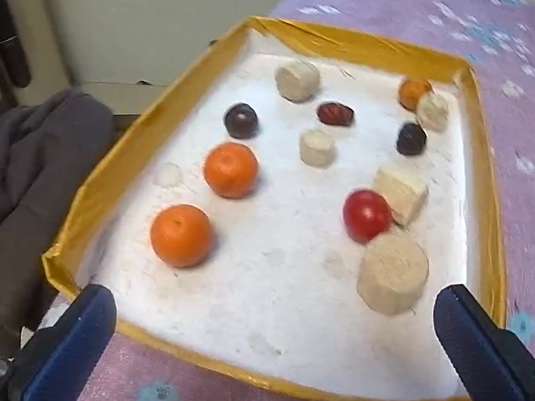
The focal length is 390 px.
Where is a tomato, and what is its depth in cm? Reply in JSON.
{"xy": [366, 215], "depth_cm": 21.4}
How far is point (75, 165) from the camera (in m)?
0.626
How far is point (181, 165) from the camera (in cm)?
27.2
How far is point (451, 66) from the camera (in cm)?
33.3
